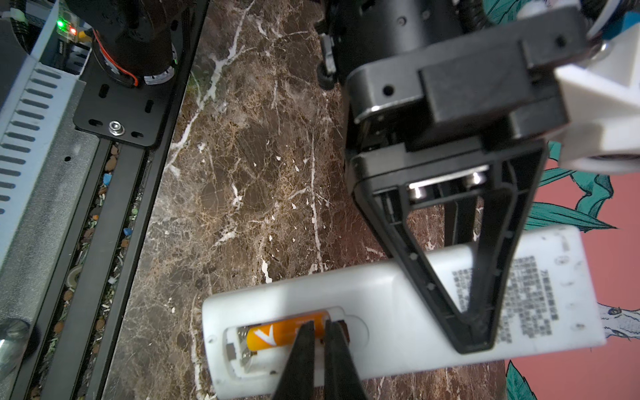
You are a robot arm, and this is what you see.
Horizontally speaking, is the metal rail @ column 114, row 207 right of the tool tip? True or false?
false
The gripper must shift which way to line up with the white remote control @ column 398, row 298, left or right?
right
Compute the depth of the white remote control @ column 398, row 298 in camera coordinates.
10.2 centimetres
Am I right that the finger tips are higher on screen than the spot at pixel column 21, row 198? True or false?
false
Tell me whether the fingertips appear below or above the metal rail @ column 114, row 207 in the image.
below
